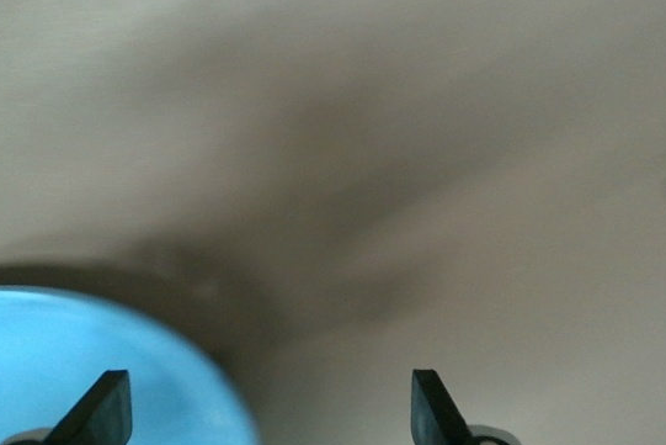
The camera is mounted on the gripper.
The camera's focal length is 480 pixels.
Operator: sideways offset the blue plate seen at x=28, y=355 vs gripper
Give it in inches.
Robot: left 4.4 inches
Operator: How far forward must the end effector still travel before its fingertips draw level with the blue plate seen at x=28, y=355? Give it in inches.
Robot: 1.7 inches
